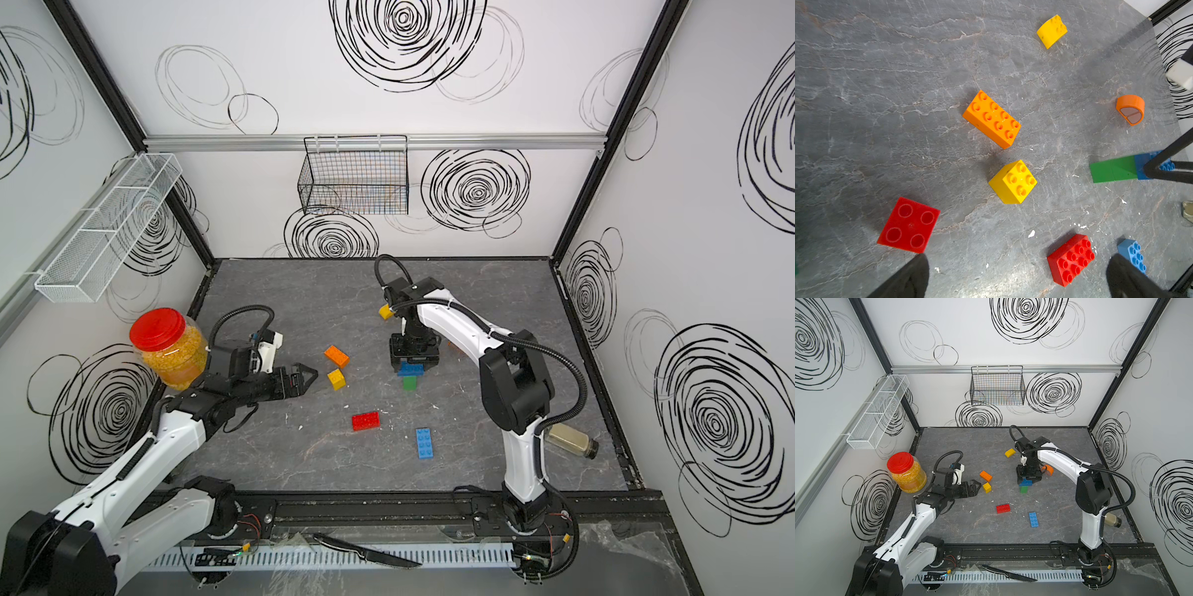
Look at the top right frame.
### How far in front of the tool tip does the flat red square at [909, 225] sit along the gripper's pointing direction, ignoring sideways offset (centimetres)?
Roughly 3.8 cm

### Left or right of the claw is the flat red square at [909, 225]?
Left

